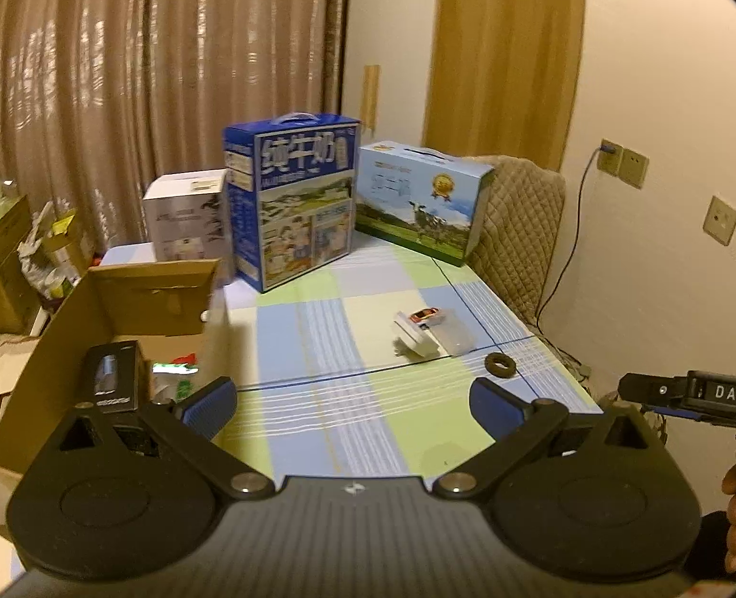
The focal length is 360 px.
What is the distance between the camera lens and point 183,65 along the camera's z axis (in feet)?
3.704

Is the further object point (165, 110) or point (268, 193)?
point (165, 110)

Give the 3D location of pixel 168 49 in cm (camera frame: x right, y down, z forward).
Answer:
(-82.5, -104.7, 104.3)

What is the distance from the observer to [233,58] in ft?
3.934

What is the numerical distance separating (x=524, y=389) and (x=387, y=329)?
23.6 centimetres

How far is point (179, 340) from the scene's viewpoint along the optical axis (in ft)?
1.607

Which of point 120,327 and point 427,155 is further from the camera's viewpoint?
point 427,155

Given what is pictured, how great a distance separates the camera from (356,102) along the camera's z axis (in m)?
1.215

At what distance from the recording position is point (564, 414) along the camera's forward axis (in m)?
0.083

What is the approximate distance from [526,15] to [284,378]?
1028 mm

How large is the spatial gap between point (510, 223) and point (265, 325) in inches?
29.31

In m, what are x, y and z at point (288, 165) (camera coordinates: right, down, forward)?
(-0.124, -0.209, 0.523)

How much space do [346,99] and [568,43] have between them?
36.26 inches

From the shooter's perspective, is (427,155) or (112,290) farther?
(427,155)

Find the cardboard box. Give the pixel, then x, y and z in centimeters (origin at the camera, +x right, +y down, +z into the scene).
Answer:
(54, 335), at (-37.8, 4.7, 30.4)

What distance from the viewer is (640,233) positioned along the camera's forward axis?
0.741 metres

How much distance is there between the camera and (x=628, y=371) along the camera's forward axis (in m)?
0.816

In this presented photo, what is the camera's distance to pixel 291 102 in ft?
4.495
